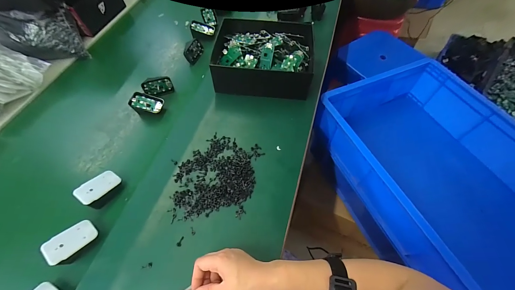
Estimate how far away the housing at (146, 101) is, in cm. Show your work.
Endpoints: (129, 99), (162, 108)
True size ~ 8.2 cm
Apparent size = sqrt((162 - 129)**2 + (108 - 99)**2) = 34 px
Focal length ~ 230 px
Distance = focal length * true size / apparent size = 230 * 8.2 / 34 = 55.5 cm
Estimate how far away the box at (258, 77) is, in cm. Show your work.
Endpoints: (210, 59), (313, 59)
True size ~ 26.3 cm
Apparent size = 313 - 210 = 103 px
Distance = focal length * true size / apparent size = 230 * 26.3 / 103 = 58.7 cm
